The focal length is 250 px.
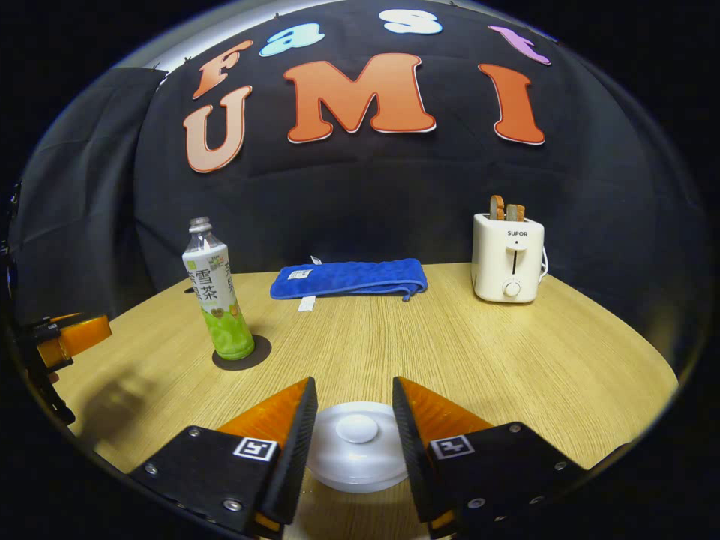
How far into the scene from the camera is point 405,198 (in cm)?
68.9

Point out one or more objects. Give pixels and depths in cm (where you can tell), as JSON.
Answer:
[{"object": "towel", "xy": [349, 277], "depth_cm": 60.2}, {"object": "white lid", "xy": [357, 444]}, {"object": "bottle", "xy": [215, 300], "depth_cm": 28.3}, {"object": "toaster", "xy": [508, 257], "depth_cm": 42.2}, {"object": "dark coaster", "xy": [260, 351], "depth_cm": 34.4}]

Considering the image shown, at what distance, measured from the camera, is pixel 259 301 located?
556mm

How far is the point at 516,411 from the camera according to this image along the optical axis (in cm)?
18.2

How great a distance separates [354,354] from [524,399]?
252 mm

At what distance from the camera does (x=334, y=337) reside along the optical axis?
0.393m

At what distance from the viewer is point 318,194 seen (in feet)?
2.296

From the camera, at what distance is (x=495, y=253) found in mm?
438

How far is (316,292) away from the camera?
57.5 centimetres

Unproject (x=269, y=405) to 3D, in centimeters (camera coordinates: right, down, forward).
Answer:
(-4.7, 8.1, 10.3)

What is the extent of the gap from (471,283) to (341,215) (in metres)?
0.441

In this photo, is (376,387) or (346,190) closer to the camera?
(376,387)

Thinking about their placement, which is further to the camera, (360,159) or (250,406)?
(360,159)

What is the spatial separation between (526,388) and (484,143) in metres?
0.736

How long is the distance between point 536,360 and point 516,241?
0.847 ft

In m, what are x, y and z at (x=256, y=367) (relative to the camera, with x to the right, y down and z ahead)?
(-0.149, 0.160, 0.302)

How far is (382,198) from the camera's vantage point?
69.4 cm

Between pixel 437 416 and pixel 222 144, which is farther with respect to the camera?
pixel 222 144
